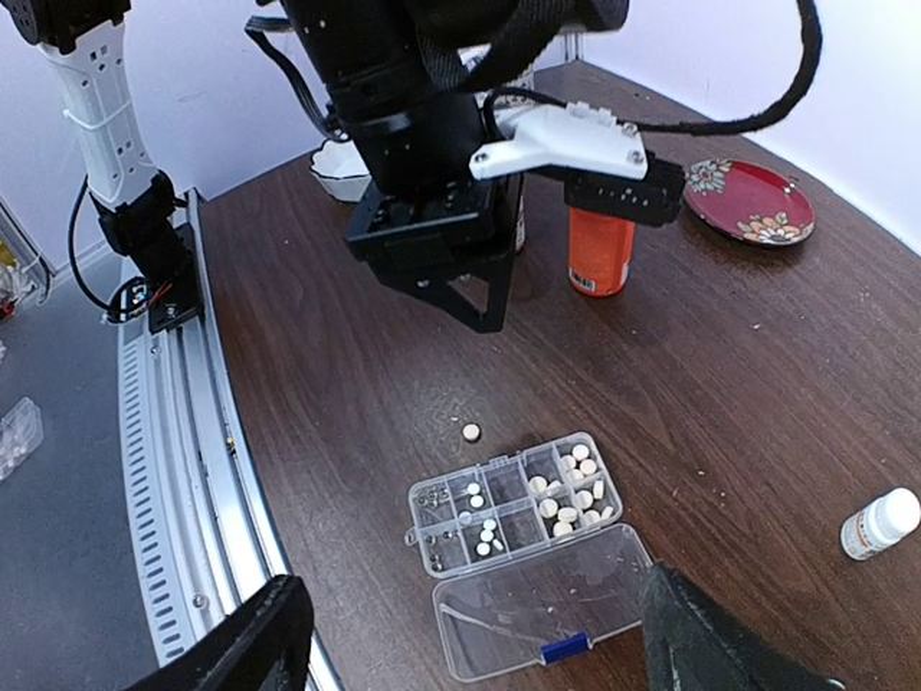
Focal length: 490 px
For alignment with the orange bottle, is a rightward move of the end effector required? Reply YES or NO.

YES

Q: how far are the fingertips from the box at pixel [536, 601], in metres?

0.206m

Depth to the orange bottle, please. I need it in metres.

0.364m

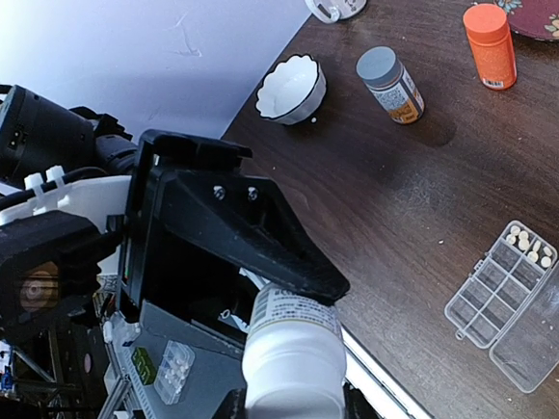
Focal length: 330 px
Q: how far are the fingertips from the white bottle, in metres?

0.021m

